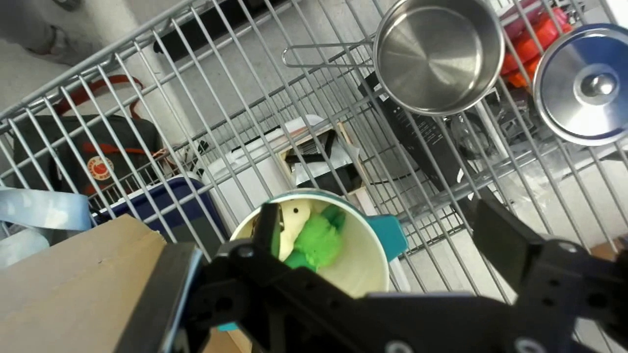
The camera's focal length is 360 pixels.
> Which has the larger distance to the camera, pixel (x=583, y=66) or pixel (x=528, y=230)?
Pixel (x=583, y=66) is the more distant one.
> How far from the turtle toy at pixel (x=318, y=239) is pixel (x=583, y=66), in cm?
I get 26.4 cm.
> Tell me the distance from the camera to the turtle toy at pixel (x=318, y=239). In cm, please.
It's about 28.5 cm away.
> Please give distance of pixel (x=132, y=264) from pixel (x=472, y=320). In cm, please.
28.3 cm or so.
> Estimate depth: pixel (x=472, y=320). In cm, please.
Roughly 8.8 cm.
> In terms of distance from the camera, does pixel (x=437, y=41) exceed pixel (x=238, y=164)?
no
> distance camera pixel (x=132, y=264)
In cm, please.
About 29.6 cm.
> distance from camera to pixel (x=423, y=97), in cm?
30.7 cm or so.
